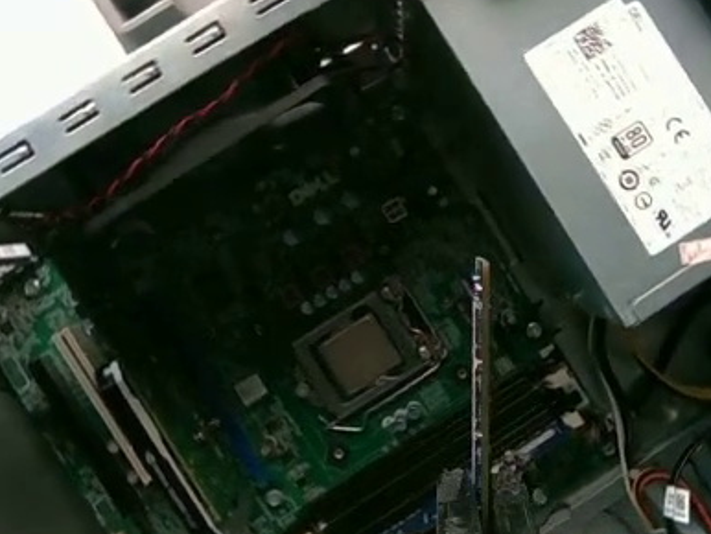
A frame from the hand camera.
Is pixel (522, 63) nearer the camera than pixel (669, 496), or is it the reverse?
Pixel (522, 63).
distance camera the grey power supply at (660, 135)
~22.6 centimetres.
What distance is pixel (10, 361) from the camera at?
~39.0 centimetres.
